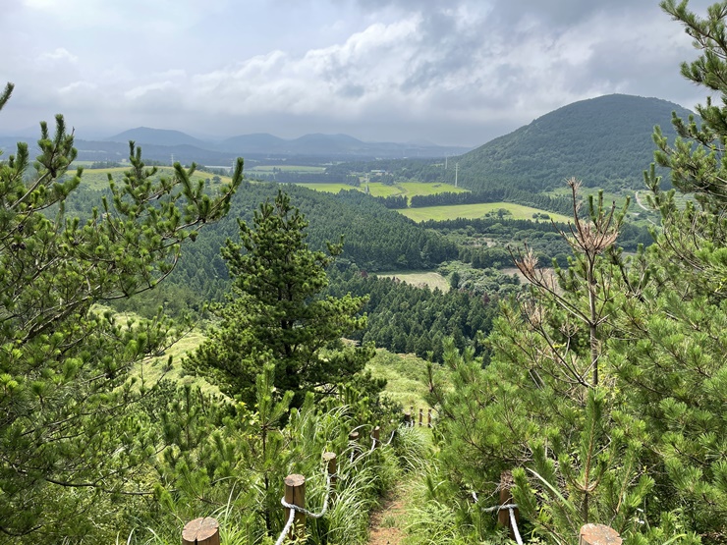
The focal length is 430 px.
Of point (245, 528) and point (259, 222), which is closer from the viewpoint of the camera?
point (245, 528)

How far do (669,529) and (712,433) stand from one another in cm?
71

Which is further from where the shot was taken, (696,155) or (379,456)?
(696,155)

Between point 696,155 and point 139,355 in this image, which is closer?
point 139,355

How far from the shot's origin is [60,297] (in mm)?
4133

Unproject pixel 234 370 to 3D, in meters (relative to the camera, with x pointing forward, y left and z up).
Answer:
(9.04, 2.71, -2.06)

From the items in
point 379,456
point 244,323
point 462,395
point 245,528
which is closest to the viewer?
point 245,528

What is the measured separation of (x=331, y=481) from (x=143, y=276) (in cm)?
270

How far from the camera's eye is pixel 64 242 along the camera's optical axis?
13.7 feet

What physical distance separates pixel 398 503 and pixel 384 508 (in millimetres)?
219

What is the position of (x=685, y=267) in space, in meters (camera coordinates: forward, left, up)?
(6.07, -4.52, 0.07)

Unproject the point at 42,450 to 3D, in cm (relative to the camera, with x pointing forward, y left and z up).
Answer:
(344, 256, -142)

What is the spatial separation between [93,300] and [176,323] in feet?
4.43

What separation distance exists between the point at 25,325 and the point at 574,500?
4.43 meters

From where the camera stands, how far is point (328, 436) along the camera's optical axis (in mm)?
4844

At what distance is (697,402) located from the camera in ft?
9.15

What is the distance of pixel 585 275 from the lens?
5.87 m

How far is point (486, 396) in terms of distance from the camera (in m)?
3.60

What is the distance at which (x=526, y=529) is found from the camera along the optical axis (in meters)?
3.51

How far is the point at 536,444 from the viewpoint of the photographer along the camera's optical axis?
2.20 meters

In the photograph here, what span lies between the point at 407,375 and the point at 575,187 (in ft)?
91.5

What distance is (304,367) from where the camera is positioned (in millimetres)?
9859

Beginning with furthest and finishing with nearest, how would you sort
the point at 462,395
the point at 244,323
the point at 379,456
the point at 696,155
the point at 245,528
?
the point at 244,323
the point at 696,155
the point at 379,456
the point at 462,395
the point at 245,528
